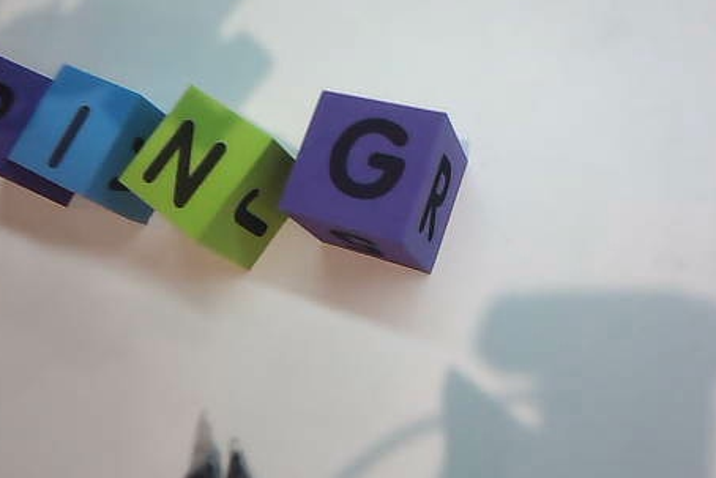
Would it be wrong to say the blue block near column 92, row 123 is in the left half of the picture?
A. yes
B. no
B. no
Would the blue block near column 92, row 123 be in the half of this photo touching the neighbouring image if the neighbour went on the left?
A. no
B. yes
B. yes
